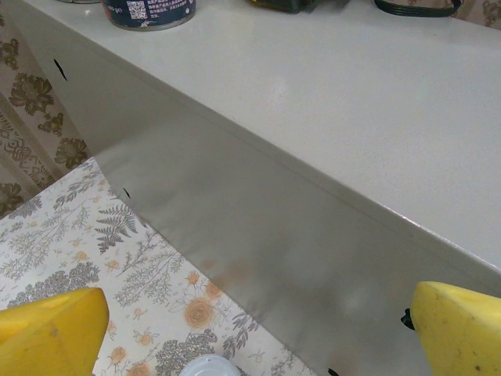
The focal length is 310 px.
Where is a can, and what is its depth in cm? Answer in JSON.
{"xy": [131, 15], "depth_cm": 22.1}
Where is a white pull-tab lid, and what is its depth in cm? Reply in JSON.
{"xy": [207, 364], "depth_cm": 34.7}
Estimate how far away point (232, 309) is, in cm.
44.2
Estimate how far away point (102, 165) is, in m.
0.474
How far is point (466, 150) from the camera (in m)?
0.151
